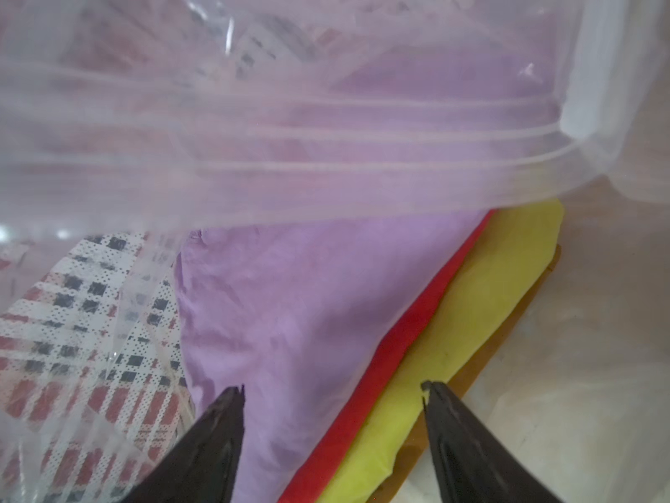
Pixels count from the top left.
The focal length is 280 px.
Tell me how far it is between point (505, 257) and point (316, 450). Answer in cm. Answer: 12.6
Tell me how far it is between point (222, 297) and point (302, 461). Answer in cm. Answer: 8.8
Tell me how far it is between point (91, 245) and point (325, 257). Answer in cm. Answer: 54.8
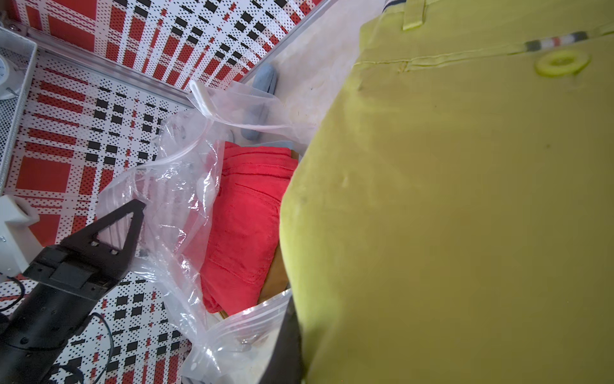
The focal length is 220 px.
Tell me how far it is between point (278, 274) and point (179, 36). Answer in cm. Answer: 58.4
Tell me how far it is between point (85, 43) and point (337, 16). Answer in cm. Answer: 63.2
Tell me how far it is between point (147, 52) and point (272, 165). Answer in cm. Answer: 54.5
